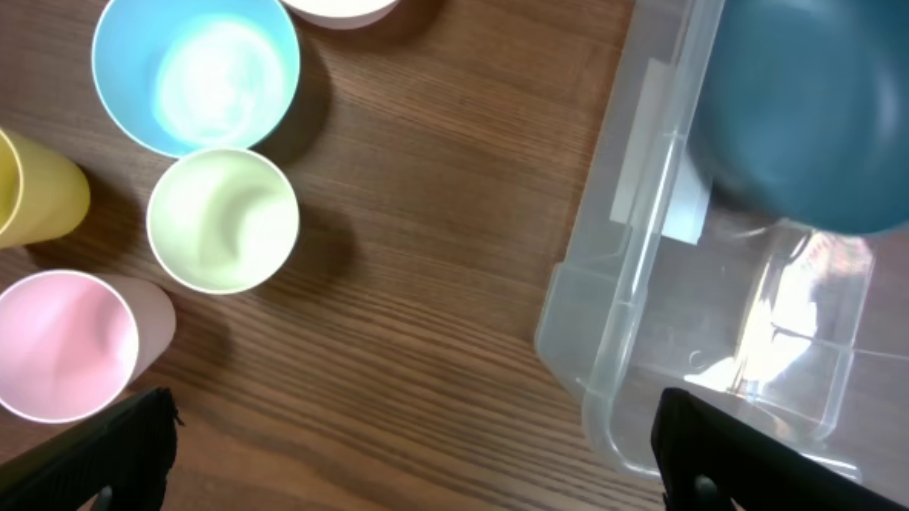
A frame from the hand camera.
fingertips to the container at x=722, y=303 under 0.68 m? yep
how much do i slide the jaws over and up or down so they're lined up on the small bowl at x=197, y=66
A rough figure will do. left 0.15 m / up 0.03 m
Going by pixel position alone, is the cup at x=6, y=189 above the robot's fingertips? yep
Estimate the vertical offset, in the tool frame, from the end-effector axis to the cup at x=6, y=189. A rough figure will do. down 0.04 m
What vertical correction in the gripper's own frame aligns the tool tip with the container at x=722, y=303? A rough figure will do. down 0.13 m
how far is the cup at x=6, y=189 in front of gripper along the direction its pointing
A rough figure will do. 0.23 m
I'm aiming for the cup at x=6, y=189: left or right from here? left
